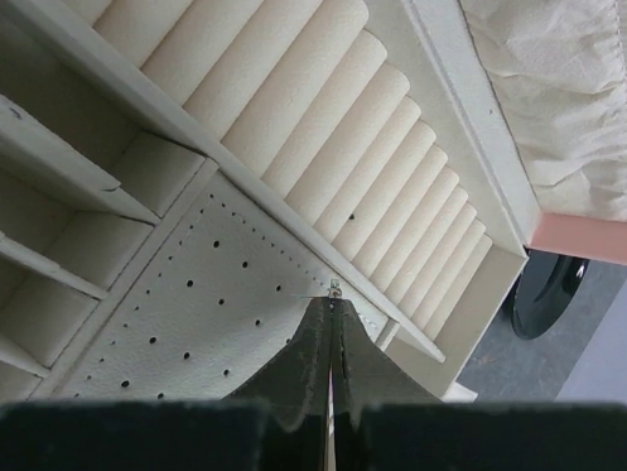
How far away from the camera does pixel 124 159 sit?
0.135 m

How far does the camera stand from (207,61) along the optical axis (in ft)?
0.390

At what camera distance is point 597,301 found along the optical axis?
61.6cm

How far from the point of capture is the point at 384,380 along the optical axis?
0.085 meters

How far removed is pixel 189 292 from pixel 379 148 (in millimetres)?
79

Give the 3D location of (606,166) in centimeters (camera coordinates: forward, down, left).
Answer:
(18.1, -2.6, -11.1)

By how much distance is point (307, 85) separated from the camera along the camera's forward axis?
0.447ft

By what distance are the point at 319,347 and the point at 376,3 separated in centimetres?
9.5

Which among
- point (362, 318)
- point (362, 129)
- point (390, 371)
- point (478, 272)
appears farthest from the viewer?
point (478, 272)

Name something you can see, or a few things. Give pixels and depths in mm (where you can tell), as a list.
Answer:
- perforated panel [189, 312]: 128 mm
- tiny silvery stud [334, 292]

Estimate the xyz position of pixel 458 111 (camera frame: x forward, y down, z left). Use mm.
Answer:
(159, -40, -47)

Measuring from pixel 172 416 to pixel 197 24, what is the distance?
10.3 cm

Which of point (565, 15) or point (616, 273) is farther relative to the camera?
point (616, 273)

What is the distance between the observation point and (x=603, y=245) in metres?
0.214

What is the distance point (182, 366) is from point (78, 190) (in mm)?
52

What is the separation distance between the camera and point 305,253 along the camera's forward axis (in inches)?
5.99

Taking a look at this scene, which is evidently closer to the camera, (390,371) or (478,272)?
(390,371)

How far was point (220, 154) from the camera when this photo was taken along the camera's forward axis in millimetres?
118
